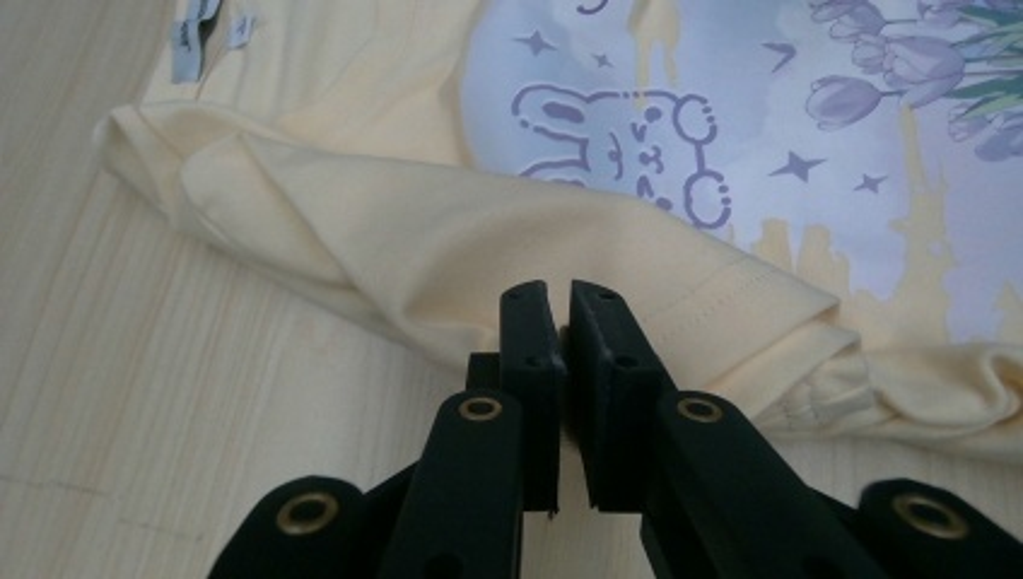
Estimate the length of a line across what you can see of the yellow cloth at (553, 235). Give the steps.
Real span ≈ 29.8 cm
Edges: (217, 57), (963, 452)
Apparent span = √((963 − 217)² + (452 − 57)²) = 844 px
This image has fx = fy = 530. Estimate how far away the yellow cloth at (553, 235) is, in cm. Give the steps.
Distance from the camera = focal length × real span / apparent span = 530 × 29.8 / 844 = 18.7 cm
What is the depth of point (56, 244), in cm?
21.7
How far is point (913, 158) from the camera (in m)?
0.167
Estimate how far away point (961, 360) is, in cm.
12.3
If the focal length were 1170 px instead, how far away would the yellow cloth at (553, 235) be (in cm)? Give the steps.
Distance from the camera = focal length × real span / apparent span = 1170 × 29.8 / 844 = 41.3 cm
